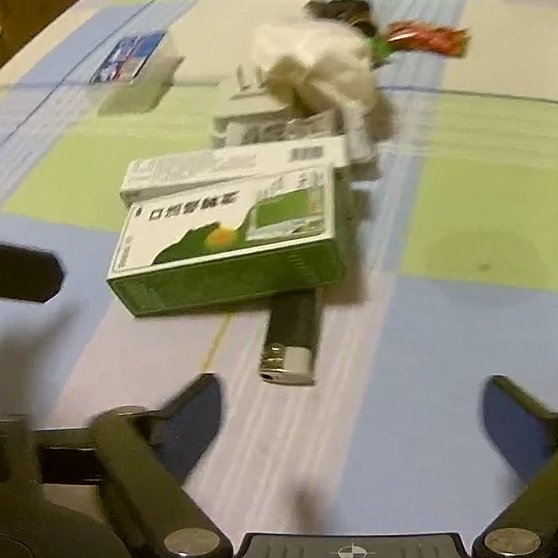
Moving your eyes upward from the bottom of the picture, which do you hit first: the black lighter or the blue card pack? Answer: the black lighter
Sorting the blue card pack and the black lighter by pixel row counted from the top, smallest first, which ends up first in the list: the blue card pack or the black lighter? Answer: the blue card pack
Which direction should a lid resting on the blue card pack be shifted in the image to cover the red snack packet seen at [426, 37] instead, left or right? Answer: right
To put a marker next to the red snack packet seen at [426, 37] on the side farthest from the black lighter, should it go on the right or left of the red snack packet seen at [426, 37] in the photo? Answer: right
If the camera pans steadily, which direction, left or right, keeps the blue card pack in view the longest? Answer: left
